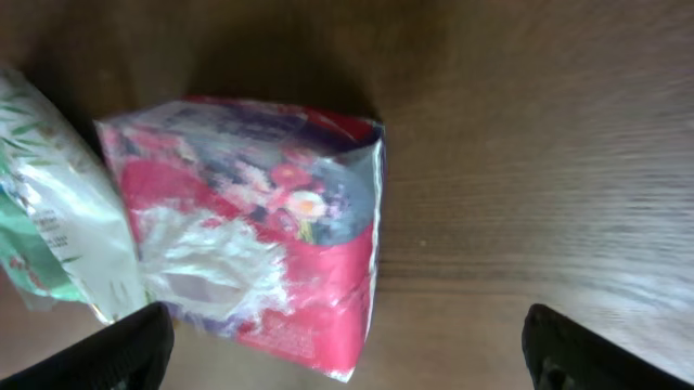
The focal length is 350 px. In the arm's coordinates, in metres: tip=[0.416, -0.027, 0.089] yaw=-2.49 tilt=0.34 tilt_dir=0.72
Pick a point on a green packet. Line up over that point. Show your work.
Green packet: pixel (33, 267)
Going straight down, the gripper lands at: (411, 181)
Error right in the picture ≈ -0.283 m
Error up in the picture ≈ -0.100 m
Picture right, in the arm's axes = (cos(yaw), sin(yaw)) = (cos(-2.49), sin(-2.49)) = (-0.795, -0.606)
Picture up, in the arm's axes = (-sin(yaw), cos(yaw)) = (0.606, -0.795)
Move = error right × picture right + error up × picture up = -0.283 × (-0.795, -0.606) + (-0.100) × (0.606, -0.795) = (0.164, 0.251) m
Target = tip + move = (0.416, -0.027) + (0.164, 0.251) = (0.580, 0.224) m
Length of the move = √(0.164² + 0.251²) = 0.300 m
Already lined up (within 0.02 m)? 0.300 ≥ 0.02, so no
